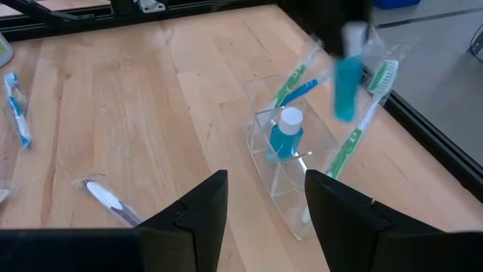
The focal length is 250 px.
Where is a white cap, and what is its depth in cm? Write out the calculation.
Location: (290, 116)
Endpoints: (286, 133), (294, 108)
Apparent size = sqrt((294 - 286)**2 + (133 - 108)**2) = 26 px
True size ~ 2.9 cm
Depth = focal length * true size / apparent size = 250 * 2.9 / 26 = 27.9 cm
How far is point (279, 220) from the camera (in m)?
0.28
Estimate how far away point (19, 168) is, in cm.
30.9
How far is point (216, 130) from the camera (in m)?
0.36
